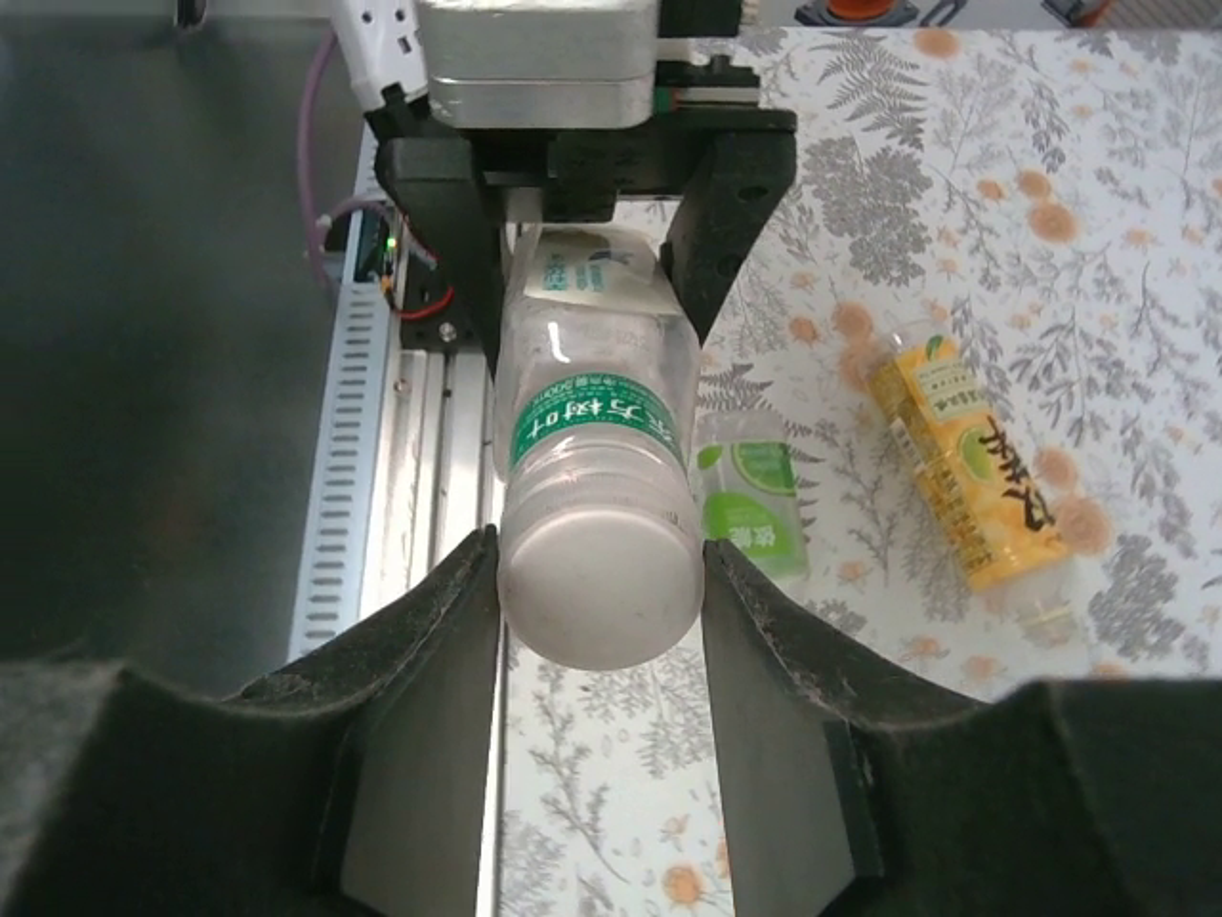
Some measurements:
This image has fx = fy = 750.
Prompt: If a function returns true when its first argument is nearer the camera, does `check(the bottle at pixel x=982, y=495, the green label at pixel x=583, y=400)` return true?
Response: no

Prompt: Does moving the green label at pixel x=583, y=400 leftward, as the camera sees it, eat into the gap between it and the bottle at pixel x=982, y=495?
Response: no

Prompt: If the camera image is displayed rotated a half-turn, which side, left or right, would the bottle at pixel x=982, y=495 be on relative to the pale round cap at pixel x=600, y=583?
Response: left

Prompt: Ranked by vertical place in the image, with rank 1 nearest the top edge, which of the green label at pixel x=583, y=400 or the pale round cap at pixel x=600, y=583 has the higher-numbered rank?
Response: the pale round cap

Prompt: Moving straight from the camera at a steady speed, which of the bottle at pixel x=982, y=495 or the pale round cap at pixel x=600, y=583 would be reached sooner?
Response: the pale round cap

